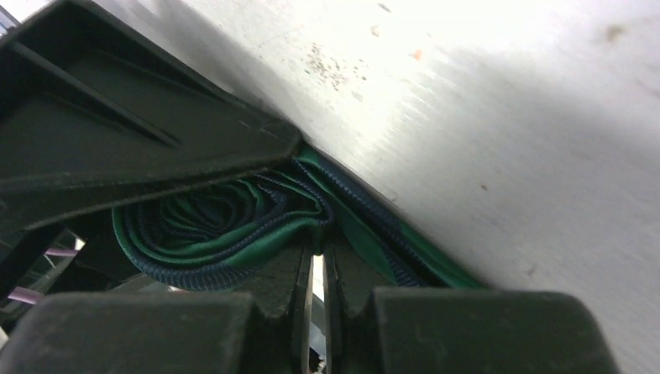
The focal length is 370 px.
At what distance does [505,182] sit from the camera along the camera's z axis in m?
0.072

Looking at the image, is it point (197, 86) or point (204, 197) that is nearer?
point (197, 86)

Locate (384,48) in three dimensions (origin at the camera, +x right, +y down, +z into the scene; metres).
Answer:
(0.010, -0.026, 0.069)

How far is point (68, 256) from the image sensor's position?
174mm

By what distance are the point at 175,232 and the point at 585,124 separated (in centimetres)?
12.8

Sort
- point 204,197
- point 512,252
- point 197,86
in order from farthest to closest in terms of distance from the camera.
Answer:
point 204,197 > point 197,86 > point 512,252

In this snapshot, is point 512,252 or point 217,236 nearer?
point 512,252

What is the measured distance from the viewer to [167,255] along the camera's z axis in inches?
5.00

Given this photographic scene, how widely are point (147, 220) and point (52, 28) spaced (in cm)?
6.9

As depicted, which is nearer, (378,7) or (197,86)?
(378,7)

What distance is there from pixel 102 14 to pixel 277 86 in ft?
0.189

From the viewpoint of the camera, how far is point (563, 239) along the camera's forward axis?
0.072 m

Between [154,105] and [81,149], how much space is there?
0.024 meters

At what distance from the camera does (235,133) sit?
0.111 m

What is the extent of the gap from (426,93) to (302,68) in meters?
0.036

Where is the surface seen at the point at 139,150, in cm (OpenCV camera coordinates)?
(-5.4, -1.1, 10.2)

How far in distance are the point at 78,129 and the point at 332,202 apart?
0.255 ft

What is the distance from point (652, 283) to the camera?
6.4cm

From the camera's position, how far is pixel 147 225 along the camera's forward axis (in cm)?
13.6

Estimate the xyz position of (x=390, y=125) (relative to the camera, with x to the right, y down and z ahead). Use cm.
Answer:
(1.4, -1.4, 8.4)

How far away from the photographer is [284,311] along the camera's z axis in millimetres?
62

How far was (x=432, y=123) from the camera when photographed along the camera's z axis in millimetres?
74

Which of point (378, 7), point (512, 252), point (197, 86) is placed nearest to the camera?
point (378, 7)
